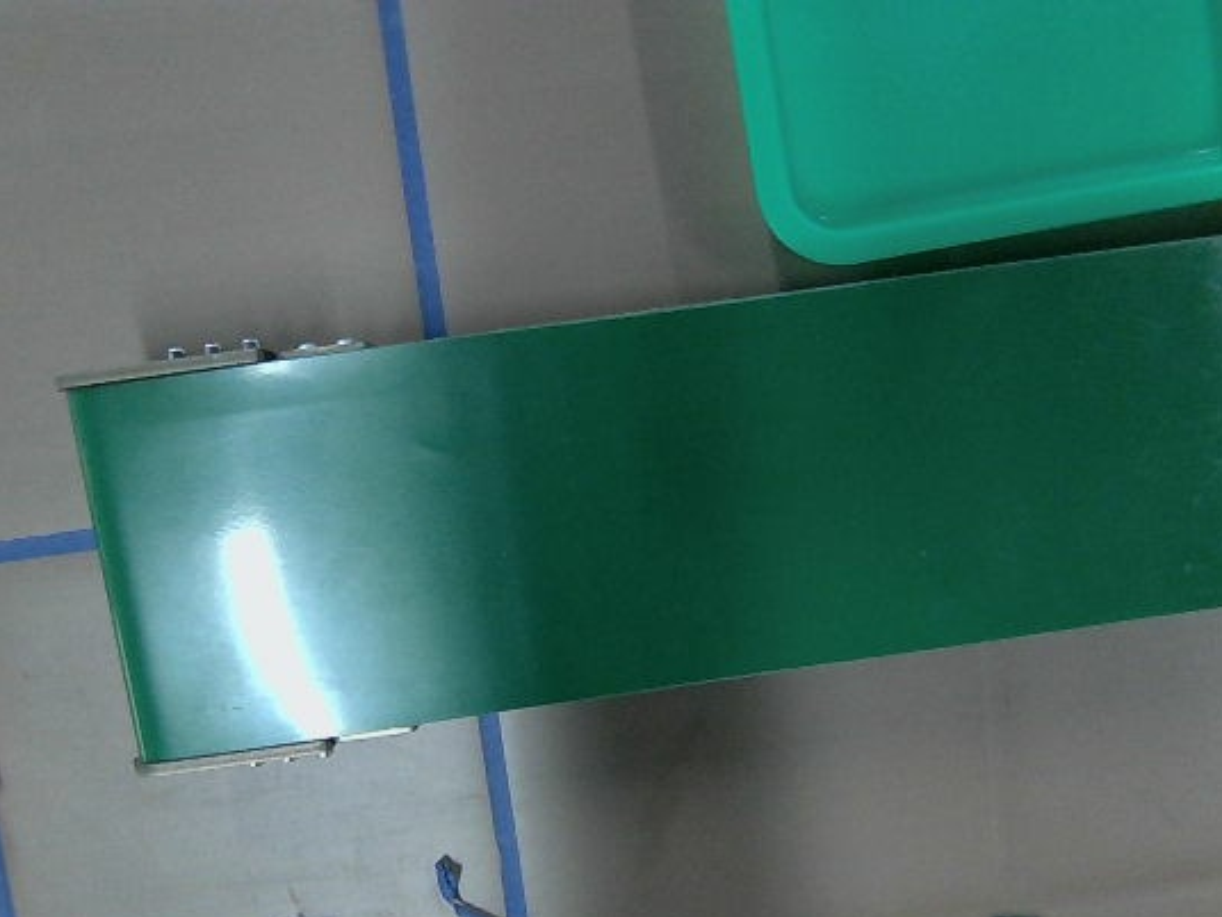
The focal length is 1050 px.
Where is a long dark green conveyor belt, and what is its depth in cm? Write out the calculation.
Pixel: (632, 502)
Edge pixels: (687, 308), (734, 675)
Size in the image = sqrt((734 - 687)**2 + (675 - 308)**2) = 370 px
Actual size ~ 14.5 cm
Distance from the camera = focal length * actual size / size in the image = 1050 * 14.5 / 370 = 41.1 cm
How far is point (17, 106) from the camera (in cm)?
45.6
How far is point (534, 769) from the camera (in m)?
0.500
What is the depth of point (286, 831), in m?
0.499
